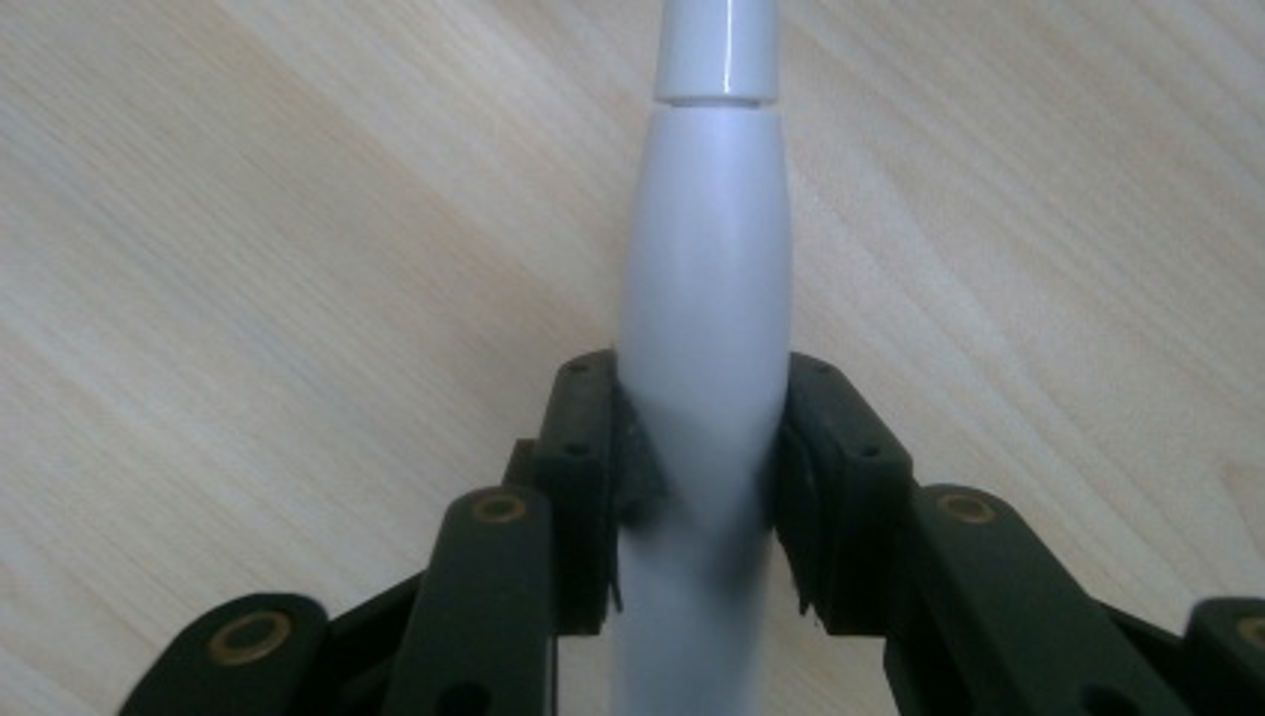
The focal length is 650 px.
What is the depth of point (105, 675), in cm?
15.1
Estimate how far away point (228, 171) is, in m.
0.139
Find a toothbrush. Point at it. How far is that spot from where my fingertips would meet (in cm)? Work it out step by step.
Where the fingertips would meet: pixel (682, 395), depth ≈ 11.2 cm
Toothbrush: pixel (705, 320), depth ≈ 8.4 cm
Forward = object depth − fingertip depth = 8.4 − 11.2 = -2.8 cm
Right of the fingertips ≈ 0.1 cm
Down from the fingertips ≈ -1.1 cm
Total distance = √(forward² + right² + down²) = √((-2.8)² + 0.1² + (-1.1)²) = 3.0 cm
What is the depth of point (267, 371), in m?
0.144
